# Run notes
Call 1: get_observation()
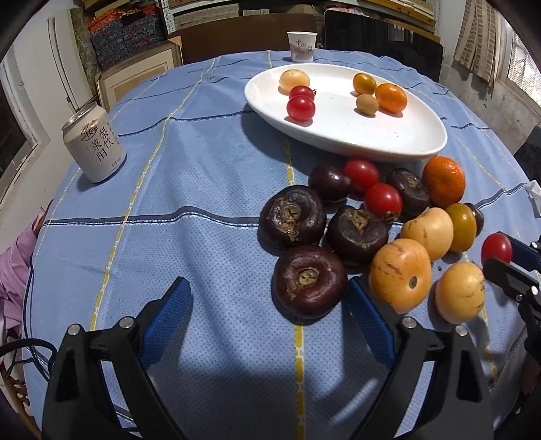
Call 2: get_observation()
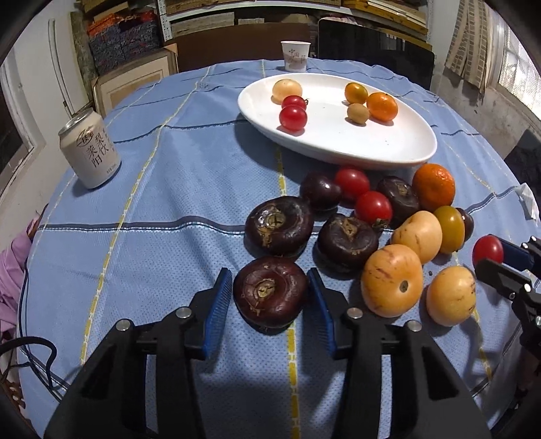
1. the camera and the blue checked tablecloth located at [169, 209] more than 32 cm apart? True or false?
False.
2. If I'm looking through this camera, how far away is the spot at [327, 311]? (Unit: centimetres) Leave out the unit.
8.0
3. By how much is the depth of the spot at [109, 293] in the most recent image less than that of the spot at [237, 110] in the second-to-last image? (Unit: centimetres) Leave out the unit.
13.0
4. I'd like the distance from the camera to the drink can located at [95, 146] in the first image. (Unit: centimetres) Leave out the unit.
16.1
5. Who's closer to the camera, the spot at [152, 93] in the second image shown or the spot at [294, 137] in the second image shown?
spot at [294, 137] in the second image shown
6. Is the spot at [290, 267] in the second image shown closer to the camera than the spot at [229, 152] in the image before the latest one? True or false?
True.
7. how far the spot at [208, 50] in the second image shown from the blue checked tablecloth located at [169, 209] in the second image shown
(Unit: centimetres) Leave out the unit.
128.4
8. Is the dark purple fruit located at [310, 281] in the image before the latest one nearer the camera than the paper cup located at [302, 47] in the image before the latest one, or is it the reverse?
dark purple fruit
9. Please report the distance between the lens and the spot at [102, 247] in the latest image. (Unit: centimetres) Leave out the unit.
14.4
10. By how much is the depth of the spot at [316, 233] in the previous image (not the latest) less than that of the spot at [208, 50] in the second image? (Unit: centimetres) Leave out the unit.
76.5
